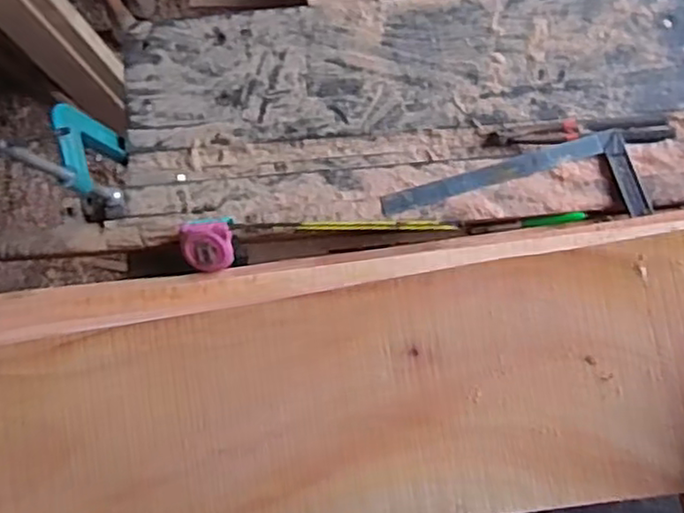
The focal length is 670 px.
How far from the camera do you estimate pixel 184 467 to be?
1.894 feet

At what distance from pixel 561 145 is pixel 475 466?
17.69 inches

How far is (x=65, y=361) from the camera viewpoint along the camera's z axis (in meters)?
0.61

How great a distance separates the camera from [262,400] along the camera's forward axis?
1.842 ft

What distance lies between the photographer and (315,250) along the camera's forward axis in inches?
34.85

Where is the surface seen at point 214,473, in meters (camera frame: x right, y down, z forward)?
(-0.104, 0.179, 0.569)

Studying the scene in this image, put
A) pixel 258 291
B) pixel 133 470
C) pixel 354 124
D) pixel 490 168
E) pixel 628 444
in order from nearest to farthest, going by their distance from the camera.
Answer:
pixel 628 444
pixel 133 470
pixel 258 291
pixel 490 168
pixel 354 124

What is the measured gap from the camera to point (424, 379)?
1.719 feet

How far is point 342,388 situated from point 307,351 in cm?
4.1

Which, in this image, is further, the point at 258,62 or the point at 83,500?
the point at 258,62

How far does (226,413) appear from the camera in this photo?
0.57 metres

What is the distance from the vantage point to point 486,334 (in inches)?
20.09

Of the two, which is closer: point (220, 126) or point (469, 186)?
point (469, 186)

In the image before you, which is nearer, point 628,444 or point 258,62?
point 628,444

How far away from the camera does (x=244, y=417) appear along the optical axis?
56.4 cm

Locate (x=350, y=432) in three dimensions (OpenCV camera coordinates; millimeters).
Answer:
(7, 140, 539)

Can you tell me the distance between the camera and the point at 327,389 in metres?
0.55

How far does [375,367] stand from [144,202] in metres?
0.48

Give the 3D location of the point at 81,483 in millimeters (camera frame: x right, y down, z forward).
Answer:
(-220, 193, 602)

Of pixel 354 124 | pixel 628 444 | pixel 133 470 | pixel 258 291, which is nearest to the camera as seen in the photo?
pixel 628 444

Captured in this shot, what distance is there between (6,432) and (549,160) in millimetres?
634

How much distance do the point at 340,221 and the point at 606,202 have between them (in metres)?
0.32

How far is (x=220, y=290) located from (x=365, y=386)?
245 mm
